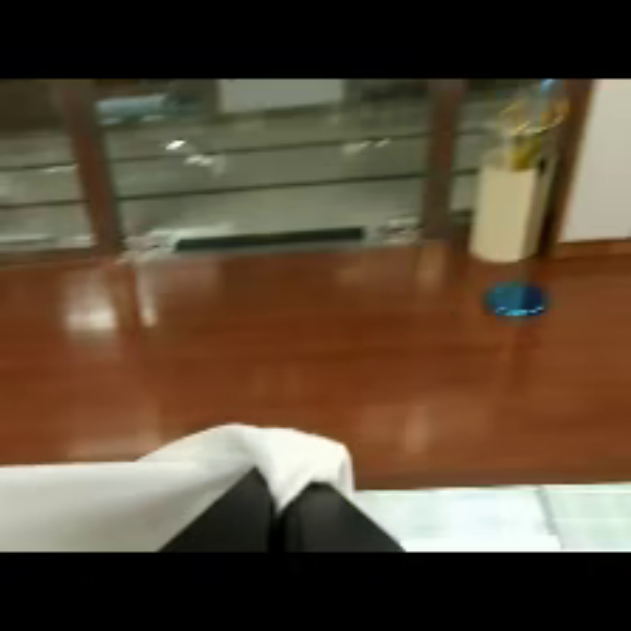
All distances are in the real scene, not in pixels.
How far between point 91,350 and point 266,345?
332mm

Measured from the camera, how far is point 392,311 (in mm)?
1273

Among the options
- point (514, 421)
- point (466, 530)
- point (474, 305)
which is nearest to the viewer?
point (466, 530)

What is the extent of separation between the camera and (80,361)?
3.924 ft

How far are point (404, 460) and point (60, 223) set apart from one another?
3.261ft

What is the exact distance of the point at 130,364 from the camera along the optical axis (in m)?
1.181

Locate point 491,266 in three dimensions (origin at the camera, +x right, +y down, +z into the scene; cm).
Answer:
(47.2, -18.5, 139.9)

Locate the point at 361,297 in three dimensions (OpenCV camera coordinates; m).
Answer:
(0.181, -0.112, 1.323)

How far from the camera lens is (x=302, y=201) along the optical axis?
150.5 centimetres

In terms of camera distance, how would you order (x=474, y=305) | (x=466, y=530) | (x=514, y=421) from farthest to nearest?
(x=474, y=305) → (x=514, y=421) → (x=466, y=530)

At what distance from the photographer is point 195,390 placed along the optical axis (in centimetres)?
111.0

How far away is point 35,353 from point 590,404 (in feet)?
3.213

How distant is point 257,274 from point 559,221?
672 mm

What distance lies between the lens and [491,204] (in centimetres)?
138.7

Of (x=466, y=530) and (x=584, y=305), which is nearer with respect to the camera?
(x=466, y=530)

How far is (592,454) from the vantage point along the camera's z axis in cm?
94.1

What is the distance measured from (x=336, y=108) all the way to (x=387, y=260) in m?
0.347

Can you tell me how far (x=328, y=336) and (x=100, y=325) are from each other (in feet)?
1.500

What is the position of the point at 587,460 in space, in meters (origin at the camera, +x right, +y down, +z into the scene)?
(0.452, 0.157, 0.933)

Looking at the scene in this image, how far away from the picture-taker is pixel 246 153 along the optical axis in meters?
1.445

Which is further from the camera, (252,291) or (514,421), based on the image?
(252,291)

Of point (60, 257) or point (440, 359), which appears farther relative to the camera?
point (60, 257)

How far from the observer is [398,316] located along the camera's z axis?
4.128ft
